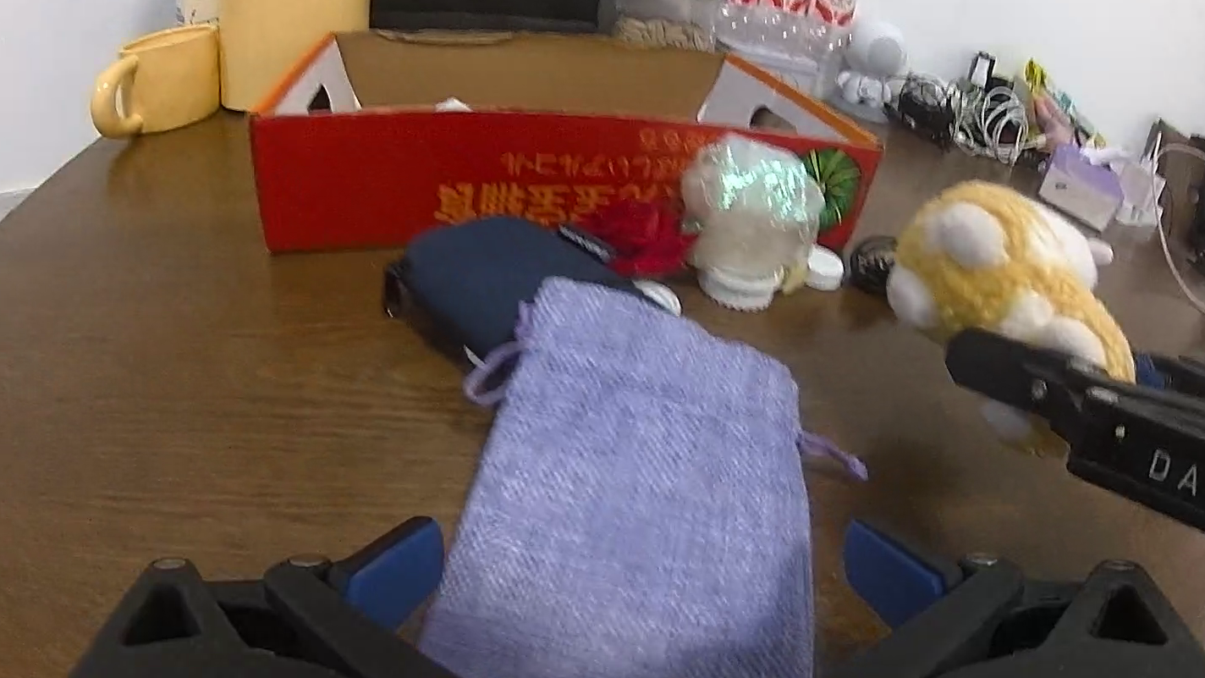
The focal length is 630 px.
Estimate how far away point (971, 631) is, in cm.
7.2
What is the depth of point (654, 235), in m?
0.28
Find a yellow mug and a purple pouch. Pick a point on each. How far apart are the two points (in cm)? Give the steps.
Yellow mug: at (167, 77), depth: about 36.3 cm
Purple pouch: at (632, 547), depth: about 15.8 cm
Gap in the image plane: about 47.7 cm
Depth gap = 36.3 - 15.8 = 20.5 cm
Distance = sqrt(gap in the image plane^2 + depth gap^2) = sqrt(47.7^2 + 20.5^2) = 51.9 cm
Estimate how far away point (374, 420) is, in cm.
20.0
